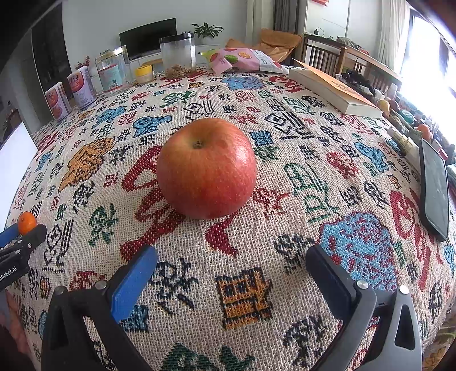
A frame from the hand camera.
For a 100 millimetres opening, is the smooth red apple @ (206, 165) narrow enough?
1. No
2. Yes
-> 2
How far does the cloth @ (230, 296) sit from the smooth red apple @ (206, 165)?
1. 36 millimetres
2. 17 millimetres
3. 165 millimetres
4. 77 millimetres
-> 4
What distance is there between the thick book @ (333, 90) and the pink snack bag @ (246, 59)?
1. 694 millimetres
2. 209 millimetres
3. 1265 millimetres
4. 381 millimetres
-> 2
